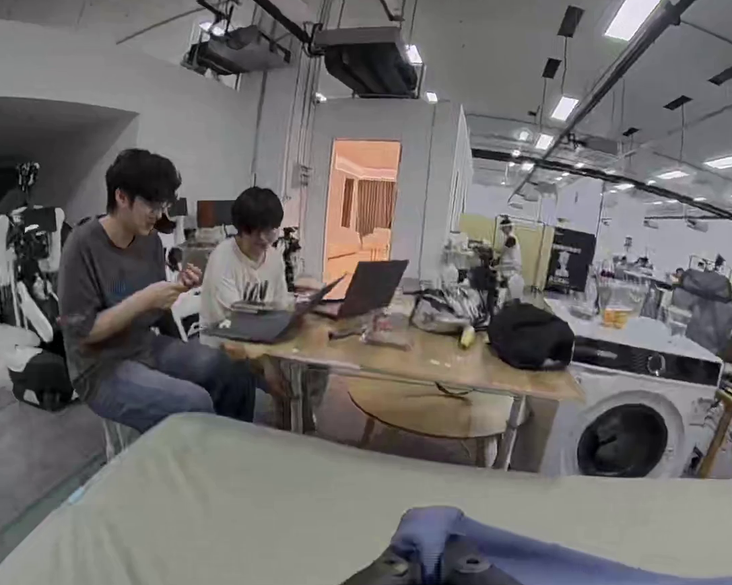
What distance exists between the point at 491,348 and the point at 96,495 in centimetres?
112.4

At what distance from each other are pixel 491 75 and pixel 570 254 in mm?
3903

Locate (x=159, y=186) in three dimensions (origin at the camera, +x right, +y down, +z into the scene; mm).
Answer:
(-639, -349, 1077)

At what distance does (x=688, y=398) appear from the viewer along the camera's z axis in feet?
3.008

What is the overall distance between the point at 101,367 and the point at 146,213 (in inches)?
20.08

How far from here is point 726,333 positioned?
1599mm

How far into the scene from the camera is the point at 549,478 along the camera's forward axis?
76.4 centimetres

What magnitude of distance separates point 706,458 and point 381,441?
130.2cm

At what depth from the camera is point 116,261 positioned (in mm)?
1119

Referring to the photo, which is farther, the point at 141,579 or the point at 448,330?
the point at 448,330

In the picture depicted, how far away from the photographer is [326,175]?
6.111m

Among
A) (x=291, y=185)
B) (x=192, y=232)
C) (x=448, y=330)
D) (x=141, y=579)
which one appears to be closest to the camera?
(x=141, y=579)

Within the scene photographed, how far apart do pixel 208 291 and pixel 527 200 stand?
7.506 m

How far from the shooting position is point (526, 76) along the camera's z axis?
647.8 cm

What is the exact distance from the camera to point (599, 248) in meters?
6.719

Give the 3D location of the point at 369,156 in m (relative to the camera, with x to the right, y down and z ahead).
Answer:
(0.007, -2.317, 6.345)

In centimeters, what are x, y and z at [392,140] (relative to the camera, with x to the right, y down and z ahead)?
(35.7, -240.2, 579.5)

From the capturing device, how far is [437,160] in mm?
5731

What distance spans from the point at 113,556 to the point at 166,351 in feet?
2.960

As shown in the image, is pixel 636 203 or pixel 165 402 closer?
pixel 165 402

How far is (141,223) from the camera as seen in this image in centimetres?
110.9

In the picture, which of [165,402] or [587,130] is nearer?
[165,402]

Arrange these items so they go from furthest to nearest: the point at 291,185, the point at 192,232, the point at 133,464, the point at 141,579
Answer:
the point at 291,185 > the point at 192,232 > the point at 133,464 > the point at 141,579
